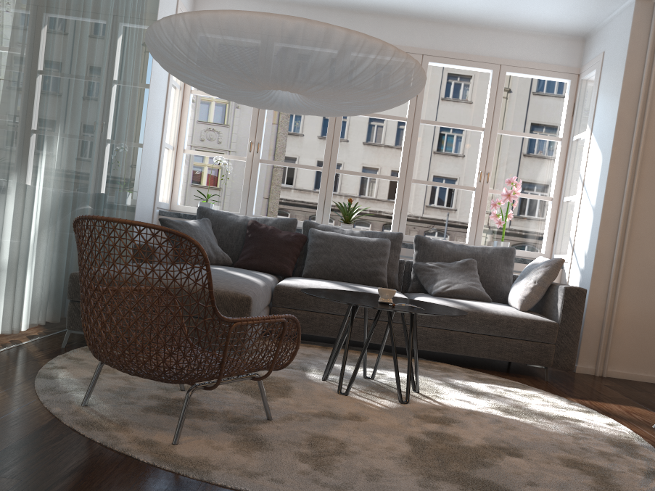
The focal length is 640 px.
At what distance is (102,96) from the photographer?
3.98 meters

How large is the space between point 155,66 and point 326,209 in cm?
186

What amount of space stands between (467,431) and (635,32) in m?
3.56

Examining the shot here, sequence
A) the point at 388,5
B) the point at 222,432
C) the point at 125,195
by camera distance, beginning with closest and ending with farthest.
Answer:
the point at 222,432, the point at 125,195, the point at 388,5

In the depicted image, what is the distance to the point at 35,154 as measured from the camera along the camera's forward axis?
3200 mm

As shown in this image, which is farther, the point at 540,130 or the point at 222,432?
the point at 540,130

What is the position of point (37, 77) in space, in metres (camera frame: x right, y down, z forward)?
(-1.40, -0.81, 3.14)

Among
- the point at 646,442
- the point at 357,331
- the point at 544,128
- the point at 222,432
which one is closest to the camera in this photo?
the point at 222,432

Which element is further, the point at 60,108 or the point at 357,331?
the point at 357,331

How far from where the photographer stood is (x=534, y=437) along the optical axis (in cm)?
274

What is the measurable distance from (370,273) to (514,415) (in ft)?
6.46

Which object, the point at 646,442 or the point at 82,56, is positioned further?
the point at 82,56

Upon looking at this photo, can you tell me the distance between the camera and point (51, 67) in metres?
3.27

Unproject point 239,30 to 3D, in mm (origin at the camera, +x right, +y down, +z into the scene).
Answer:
(-373, -911, 2771)

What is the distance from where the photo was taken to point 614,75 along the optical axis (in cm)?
498

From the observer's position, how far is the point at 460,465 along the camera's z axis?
2253 millimetres

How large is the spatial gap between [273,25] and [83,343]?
78.3 inches

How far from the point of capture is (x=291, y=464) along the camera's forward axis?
202 cm

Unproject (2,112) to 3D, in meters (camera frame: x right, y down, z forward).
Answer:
(-1.44, -0.59, 2.86)

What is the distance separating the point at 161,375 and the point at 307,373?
1450mm

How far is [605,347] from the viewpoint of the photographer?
481 cm

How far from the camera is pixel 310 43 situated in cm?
279

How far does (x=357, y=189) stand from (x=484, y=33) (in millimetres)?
55162
